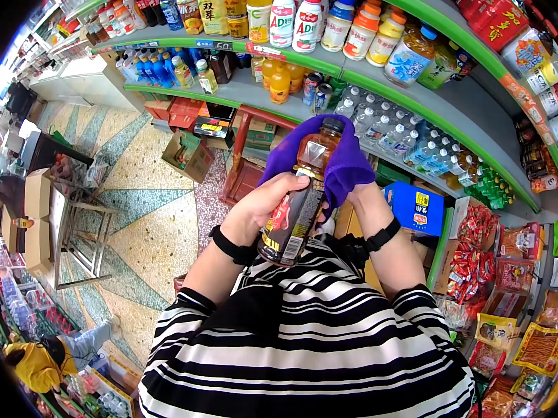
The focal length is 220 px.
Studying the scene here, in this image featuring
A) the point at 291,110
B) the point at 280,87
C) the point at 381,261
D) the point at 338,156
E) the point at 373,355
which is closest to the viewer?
the point at 373,355

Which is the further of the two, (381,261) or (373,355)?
(381,261)

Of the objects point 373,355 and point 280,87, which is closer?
point 373,355

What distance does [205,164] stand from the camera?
127.1cm

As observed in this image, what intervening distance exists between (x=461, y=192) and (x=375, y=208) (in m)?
0.904

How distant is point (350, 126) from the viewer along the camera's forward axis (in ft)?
0.883

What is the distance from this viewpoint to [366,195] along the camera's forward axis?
0.330 m

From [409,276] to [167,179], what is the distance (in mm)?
1463

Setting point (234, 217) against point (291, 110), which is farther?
point (291, 110)

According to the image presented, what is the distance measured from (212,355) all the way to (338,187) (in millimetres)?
256

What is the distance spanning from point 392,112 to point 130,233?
5.582ft

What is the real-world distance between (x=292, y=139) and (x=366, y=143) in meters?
0.665

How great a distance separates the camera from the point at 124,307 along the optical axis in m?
1.174

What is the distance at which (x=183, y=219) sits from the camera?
1.320 meters

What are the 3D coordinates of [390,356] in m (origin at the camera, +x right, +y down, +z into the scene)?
(0.115, 0.157, 0.164)

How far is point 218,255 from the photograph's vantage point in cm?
33.3

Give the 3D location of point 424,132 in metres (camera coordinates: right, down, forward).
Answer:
(0.599, -0.321, 0.697)

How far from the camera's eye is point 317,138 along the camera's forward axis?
27.6cm

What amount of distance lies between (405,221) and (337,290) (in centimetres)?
61.4

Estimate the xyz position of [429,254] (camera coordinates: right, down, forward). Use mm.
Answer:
(892, 277, 1029)

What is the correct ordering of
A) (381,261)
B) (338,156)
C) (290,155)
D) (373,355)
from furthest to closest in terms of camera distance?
(381,261)
(290,155)
(338,156)
(373,355)

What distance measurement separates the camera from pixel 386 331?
8.01 inches

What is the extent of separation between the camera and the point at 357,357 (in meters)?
0.174
